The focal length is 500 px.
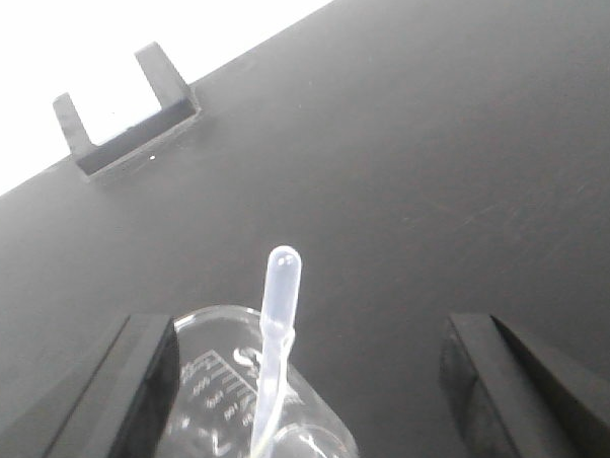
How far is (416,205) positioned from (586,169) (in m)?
0.101

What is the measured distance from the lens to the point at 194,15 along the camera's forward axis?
0.600 m

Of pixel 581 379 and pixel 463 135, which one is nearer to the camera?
pixel 581 379

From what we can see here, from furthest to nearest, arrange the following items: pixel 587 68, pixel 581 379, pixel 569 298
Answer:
pixel 587 68, pixel 569 298, pixel 581 379

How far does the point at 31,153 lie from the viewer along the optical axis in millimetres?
635

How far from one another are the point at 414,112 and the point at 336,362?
0.220m

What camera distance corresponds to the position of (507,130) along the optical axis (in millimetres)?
344

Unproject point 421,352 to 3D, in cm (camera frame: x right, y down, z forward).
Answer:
(6.0, 6.4, 26.1)

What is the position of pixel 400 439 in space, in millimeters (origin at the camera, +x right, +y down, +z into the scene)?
(45, 98, 236)

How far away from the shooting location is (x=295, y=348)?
296mm

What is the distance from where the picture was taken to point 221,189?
1.461 feet

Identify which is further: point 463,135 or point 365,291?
point 463,135

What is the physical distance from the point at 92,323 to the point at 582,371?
374mm

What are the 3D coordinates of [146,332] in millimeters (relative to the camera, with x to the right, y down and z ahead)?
(-33, 22, 106)

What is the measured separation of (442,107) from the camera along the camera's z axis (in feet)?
1.282

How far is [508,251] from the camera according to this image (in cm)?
28.0

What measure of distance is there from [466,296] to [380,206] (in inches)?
3.85

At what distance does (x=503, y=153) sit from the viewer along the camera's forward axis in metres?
0.331

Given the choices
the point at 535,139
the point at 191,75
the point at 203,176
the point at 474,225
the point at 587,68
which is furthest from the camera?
the point at 191,75

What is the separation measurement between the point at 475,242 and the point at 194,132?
1.161 ft

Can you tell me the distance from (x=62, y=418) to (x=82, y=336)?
341 mm

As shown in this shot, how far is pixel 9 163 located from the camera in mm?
634

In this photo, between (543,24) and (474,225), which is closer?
(474,225)
